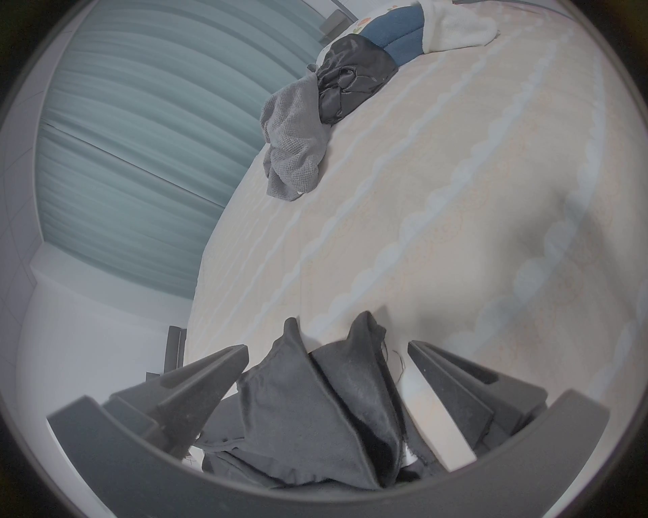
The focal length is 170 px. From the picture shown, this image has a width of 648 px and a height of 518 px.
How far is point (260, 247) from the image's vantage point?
317 millimetres

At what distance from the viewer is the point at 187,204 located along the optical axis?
1287 millimetres

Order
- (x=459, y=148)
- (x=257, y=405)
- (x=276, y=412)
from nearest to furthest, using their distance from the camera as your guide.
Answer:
(x=459, y=148) → (x=276, y=412) → (x=257, y=405)

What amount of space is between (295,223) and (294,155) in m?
0.097

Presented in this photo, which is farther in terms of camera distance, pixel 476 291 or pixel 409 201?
pixel 409 201

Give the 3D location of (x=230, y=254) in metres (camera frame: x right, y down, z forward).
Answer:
(-0.294, -0.016, 0.511)

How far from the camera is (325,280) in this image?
0.547 ft

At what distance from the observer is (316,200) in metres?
0.226

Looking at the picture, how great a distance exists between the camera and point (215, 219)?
146.9 cm

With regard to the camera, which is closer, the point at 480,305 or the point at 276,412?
the point at 480,305

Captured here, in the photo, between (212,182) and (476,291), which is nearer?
(476,291)

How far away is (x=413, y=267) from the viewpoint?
0.110 m

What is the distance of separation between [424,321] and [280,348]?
149 mm

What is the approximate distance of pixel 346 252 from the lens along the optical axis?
0.159 meters

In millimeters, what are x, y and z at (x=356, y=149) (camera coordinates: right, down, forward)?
(43, -140, 201)

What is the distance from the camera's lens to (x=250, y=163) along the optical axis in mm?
1249

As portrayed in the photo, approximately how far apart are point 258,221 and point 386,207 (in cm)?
32.8

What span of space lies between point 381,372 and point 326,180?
0.734ft

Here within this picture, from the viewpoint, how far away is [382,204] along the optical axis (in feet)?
0.476

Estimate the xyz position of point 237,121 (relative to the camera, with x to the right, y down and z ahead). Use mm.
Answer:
(-639, -1019, 1010)

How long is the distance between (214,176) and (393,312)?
1634 mm

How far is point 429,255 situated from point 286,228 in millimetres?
208

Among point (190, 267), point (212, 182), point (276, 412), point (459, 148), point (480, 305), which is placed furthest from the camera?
point (190, 267)
